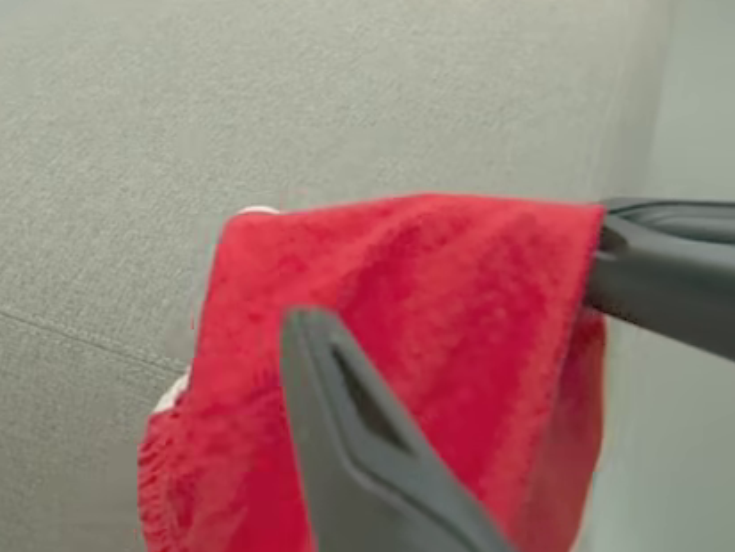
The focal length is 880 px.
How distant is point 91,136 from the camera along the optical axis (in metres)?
0.50

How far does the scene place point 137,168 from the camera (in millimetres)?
481

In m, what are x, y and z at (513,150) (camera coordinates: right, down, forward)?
(0.077, -0.070, 0.538)

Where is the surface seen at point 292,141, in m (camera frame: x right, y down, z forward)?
(-0.042, -0.077, 0.515)

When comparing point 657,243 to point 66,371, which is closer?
point 657,243

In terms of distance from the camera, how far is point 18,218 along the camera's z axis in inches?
17.37

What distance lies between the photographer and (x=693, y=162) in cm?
143.3

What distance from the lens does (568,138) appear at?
57.0cm

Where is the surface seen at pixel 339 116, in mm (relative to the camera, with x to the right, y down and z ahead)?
(-17, -96, 547)

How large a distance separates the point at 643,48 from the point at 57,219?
511 millimetres

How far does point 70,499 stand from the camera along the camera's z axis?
15.89 inches

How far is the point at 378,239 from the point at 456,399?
30mm

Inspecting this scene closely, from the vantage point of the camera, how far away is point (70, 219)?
44.2 centimetres

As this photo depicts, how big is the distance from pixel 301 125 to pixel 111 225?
0.14 metres

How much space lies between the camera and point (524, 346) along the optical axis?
0.16m

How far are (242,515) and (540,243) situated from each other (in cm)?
7.0

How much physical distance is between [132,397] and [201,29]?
1.167 ft

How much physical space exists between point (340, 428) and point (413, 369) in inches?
2.86

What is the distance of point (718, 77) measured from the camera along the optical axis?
1695mm
